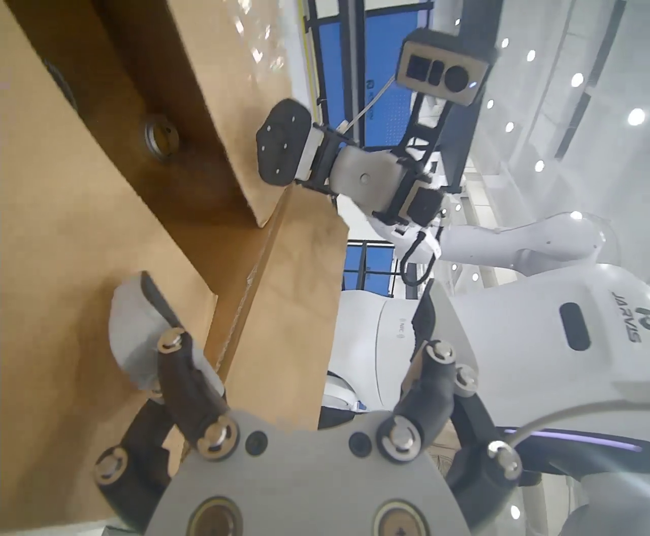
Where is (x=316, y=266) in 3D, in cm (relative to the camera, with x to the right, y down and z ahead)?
(0.6, -0.6, 23.7)

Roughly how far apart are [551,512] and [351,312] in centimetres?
391.8

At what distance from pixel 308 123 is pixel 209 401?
0.582ft

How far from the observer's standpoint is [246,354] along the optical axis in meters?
0.156

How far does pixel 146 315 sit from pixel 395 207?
0.570ft

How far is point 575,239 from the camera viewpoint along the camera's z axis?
40.2cm

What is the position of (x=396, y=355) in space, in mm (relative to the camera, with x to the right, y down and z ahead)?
(144, 140, 404)

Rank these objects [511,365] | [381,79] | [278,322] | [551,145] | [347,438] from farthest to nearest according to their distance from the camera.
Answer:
[551,145] > [381,79] > [511,365] > [278,322] > [347,438]

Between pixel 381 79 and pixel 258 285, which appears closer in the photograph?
pixel 258 285

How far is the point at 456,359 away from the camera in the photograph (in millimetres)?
82

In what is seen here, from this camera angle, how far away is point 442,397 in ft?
0.214

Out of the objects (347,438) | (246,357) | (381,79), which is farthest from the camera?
(381,79)

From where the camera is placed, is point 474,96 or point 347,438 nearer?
point 347,438

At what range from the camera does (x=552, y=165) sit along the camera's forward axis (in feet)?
11.770

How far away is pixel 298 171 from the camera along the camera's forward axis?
0.627 feet

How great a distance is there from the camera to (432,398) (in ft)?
0.213

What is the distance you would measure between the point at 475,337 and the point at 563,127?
4987mm

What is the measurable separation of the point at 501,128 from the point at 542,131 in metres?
0.840

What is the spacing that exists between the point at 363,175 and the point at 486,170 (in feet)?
18.956

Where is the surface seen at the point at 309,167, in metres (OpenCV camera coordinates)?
(-0.001, -0.084, 0.193)

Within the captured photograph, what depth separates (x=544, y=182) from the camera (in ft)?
12.093

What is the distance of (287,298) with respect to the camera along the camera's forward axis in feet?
0.645

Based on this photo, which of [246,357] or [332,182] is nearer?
[246,357]
